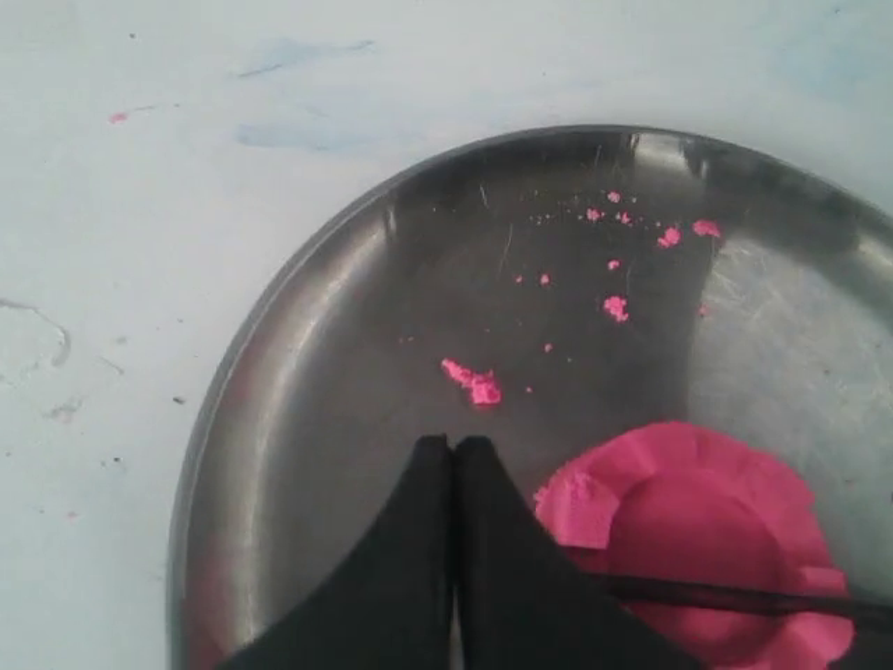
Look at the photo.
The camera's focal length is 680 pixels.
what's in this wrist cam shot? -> A round metal plate on a stained white surface, holding a bright pink doughy piece and scattered pink crumbs, with dark gripper fingers at the bottom edge.
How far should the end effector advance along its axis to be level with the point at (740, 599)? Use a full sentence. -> In the gripper's forward direction, the gap from the tips to the point at (740, 599) measures 0.015 m.
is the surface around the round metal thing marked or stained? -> Yes, it has marks on it.
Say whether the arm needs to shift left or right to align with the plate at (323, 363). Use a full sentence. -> Horizontally, the plate at (323, 363) is offset from the gripper to the left.
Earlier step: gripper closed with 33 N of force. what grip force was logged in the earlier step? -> The logged grip force was 33 N.
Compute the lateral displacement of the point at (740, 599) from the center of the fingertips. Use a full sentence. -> Relative to the jaws, the side-to-side position of the point at (740, 599) is 0.061 m right.
